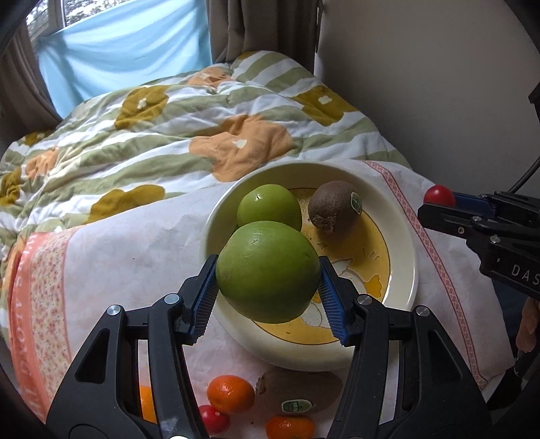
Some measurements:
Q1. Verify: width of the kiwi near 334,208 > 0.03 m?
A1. yes

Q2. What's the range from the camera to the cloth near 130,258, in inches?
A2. Looks like 7.1 in.

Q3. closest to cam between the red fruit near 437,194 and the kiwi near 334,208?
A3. The red fruit is nearer the lens.

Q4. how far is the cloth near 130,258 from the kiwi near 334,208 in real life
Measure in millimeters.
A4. About 212 mm apart.

